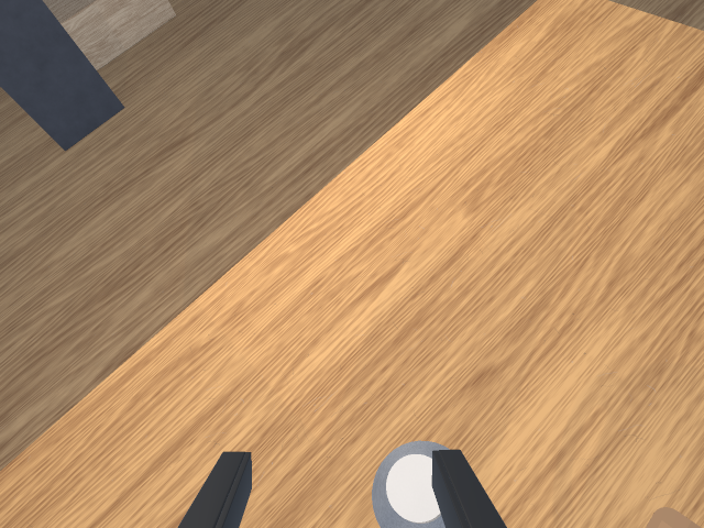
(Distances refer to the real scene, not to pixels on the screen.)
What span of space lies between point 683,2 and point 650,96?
1.526m

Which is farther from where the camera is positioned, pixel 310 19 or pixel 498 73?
pixel 310 19

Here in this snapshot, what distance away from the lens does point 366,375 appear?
1.375 feet

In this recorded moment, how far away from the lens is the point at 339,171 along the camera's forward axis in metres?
1.549

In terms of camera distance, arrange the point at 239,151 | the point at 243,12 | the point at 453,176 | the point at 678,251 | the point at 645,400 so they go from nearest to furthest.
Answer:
the point at 645,400
the point at 678,251
the point at 453,176
the point at 239,151
the point at 243,12

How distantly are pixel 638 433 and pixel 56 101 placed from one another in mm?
2008

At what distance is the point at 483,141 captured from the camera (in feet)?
1.710

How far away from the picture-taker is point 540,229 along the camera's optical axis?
456mm

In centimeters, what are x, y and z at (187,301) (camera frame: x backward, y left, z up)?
(-141.4, 47.5, -11.0)

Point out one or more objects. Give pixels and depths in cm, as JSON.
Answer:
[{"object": "bottle", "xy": [407, 488], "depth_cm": 23.5}]

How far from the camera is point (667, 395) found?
1.201ft

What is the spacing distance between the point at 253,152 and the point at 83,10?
998 mm

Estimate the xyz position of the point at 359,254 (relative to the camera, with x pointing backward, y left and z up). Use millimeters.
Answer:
(-481, -7, 9)

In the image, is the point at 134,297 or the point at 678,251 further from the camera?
the point at 134,297

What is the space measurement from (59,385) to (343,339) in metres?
1.250

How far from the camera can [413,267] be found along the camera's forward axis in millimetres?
462

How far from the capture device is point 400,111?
1626 millimetres

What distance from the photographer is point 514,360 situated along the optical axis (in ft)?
1.316
